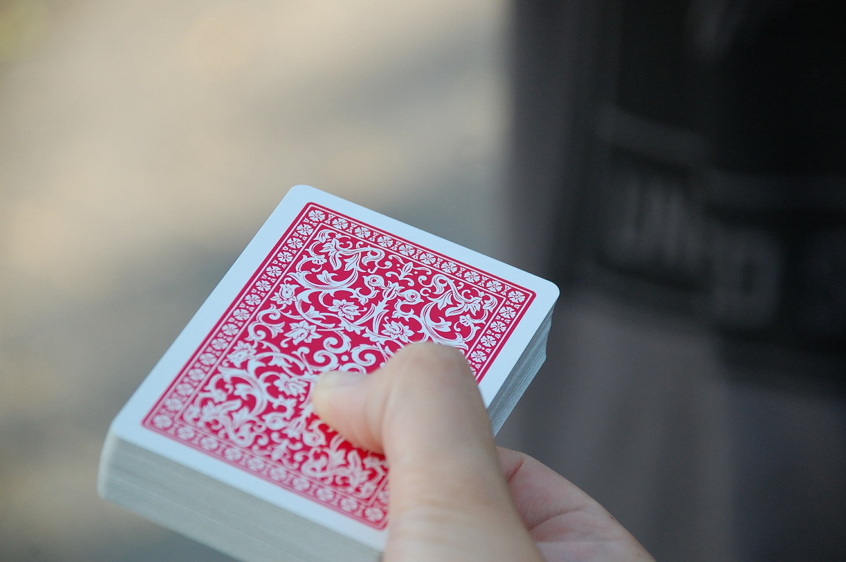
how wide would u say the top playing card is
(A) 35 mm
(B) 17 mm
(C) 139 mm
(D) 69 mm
(D)
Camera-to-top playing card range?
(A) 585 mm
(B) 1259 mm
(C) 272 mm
(C)
